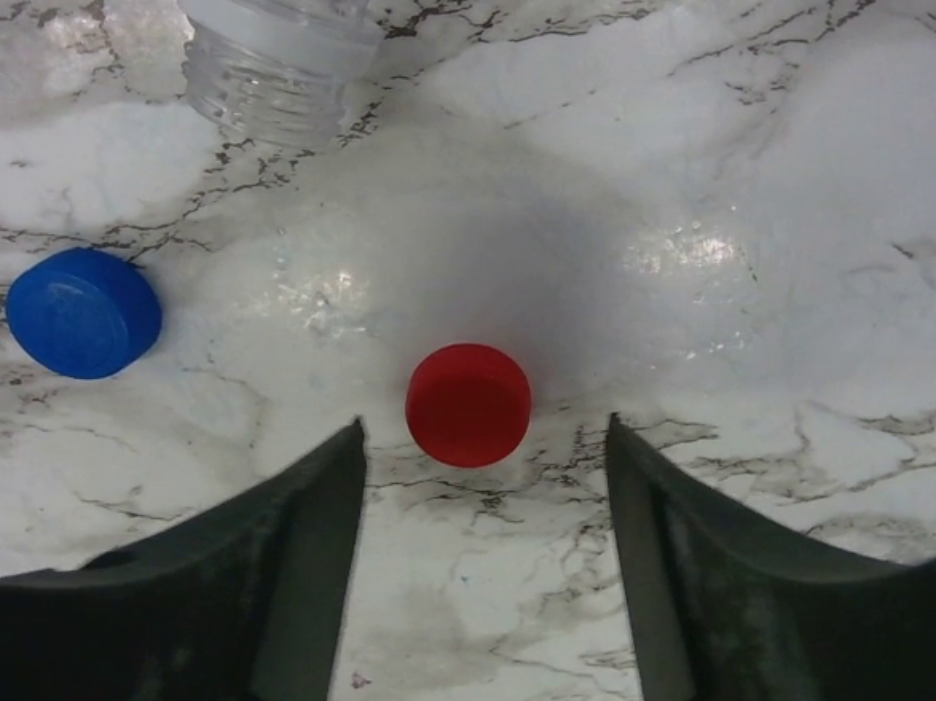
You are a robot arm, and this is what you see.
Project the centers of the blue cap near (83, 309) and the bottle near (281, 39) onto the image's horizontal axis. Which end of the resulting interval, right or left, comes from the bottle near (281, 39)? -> Right.
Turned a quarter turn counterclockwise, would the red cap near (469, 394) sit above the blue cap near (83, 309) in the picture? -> Yes.
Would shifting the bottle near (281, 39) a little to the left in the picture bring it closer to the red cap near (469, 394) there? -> No.
